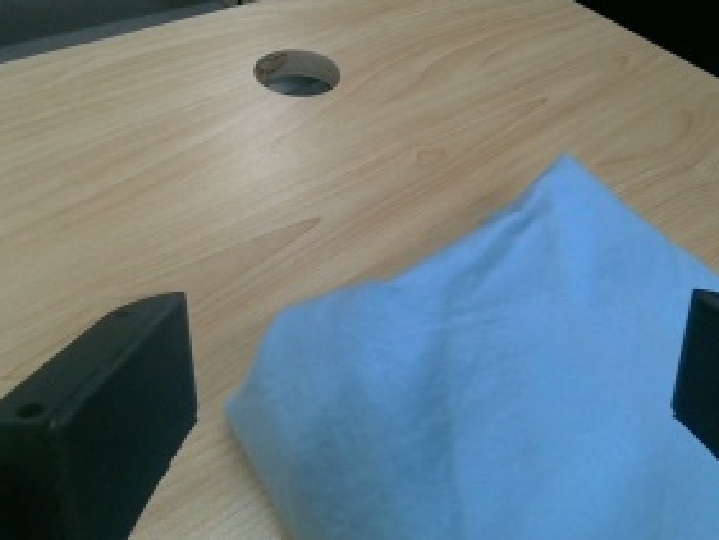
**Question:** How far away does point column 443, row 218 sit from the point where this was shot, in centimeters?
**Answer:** 25.9

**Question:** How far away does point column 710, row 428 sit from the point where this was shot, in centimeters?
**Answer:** 8.5

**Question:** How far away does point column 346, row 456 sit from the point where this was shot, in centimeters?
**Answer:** 13.4

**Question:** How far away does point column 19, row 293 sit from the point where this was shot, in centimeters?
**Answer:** 21.0

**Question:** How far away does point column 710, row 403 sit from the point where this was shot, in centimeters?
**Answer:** 8.5

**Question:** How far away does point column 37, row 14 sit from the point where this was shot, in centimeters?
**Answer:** 147.5

